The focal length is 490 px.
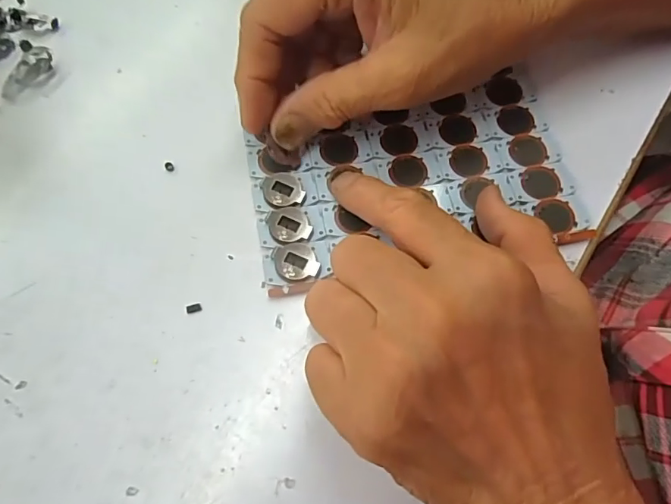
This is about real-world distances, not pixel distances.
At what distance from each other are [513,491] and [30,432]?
179mm

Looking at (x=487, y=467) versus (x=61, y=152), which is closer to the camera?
(x=487, y=467)

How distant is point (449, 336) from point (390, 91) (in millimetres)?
102

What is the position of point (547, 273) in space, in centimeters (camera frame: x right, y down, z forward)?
(8.2, 0.8, 19.0)

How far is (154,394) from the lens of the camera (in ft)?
0.651

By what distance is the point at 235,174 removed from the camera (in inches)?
9.25

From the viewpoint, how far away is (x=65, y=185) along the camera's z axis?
0.232 m

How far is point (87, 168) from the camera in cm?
23.4

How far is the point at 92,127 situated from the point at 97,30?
0.210 ft

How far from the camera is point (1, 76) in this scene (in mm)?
251

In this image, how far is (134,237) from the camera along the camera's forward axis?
8.78 inches

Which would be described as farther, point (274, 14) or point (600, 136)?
point (600, 136)

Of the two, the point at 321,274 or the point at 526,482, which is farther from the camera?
the point at 321,274

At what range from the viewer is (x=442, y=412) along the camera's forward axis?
147 mm

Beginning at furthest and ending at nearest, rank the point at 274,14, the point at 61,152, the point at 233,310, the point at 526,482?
1. the point at 61,152
2. the point at 233,310
3. the point at 274,14
4. the point at 526,482

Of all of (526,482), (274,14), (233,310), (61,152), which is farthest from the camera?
(61,152)

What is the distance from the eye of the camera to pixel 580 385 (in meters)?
0.160

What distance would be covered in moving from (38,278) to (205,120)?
10.7 cm

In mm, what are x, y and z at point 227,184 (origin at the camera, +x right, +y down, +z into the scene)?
(-51, -32, 233)

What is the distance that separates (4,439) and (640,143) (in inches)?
12.40

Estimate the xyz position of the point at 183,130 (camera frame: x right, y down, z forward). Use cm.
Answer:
(-7.6, -6.0, 24.5)

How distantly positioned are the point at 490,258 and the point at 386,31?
10.0 centimetres

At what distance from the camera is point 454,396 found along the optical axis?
0.148 metres
